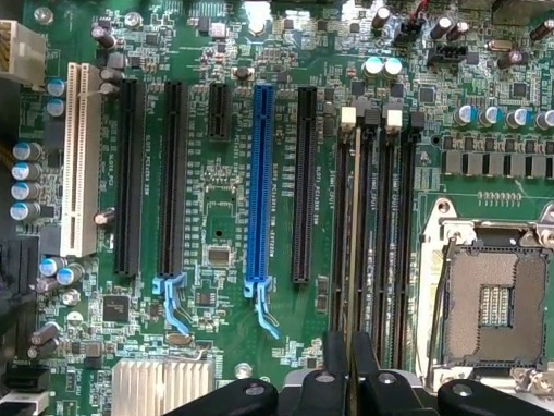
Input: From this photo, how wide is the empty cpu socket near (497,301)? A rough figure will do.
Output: 2 in
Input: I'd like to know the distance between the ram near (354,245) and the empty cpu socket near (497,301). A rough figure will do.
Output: 3 in
